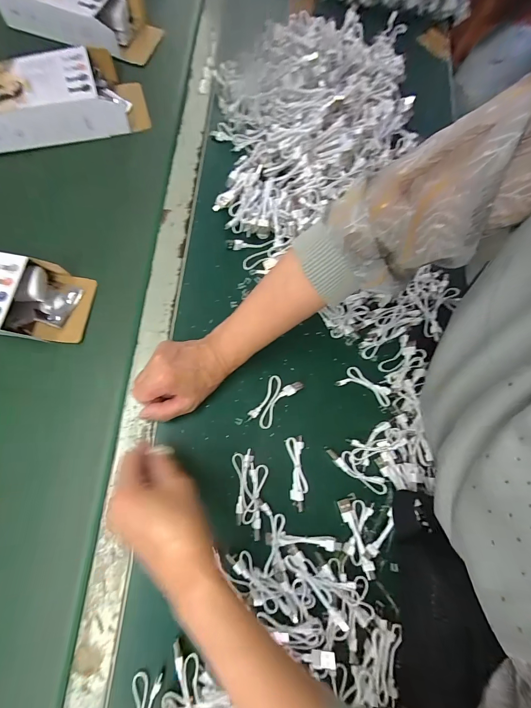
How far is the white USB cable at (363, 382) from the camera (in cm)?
38.5
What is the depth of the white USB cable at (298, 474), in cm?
35.6
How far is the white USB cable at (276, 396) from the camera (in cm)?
37.6
